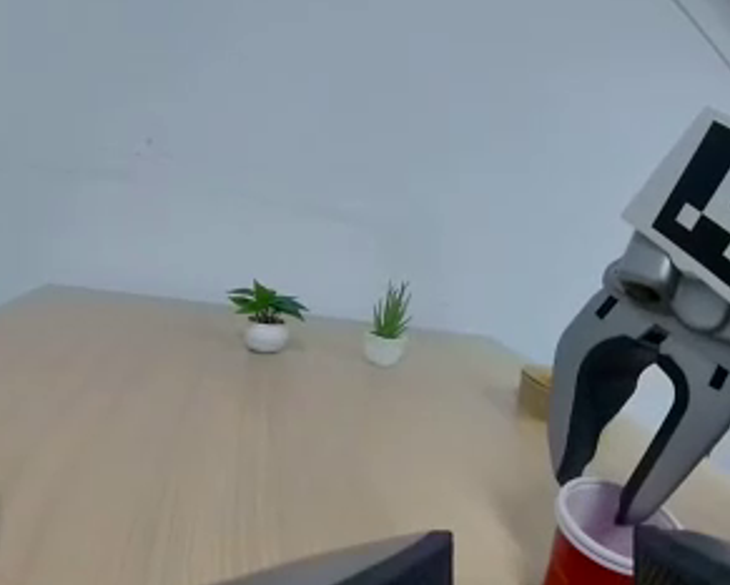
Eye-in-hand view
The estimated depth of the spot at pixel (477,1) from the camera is 0.839 m.
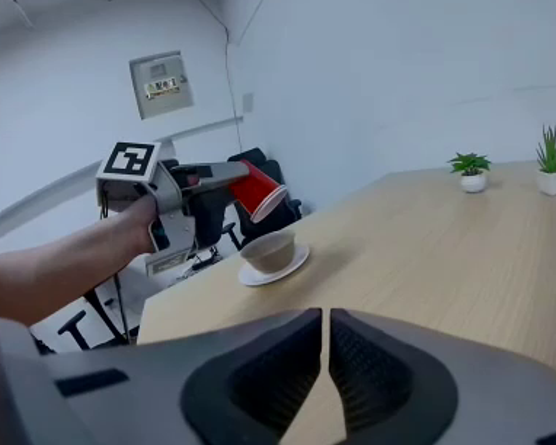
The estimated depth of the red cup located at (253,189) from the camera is 0.317 m.
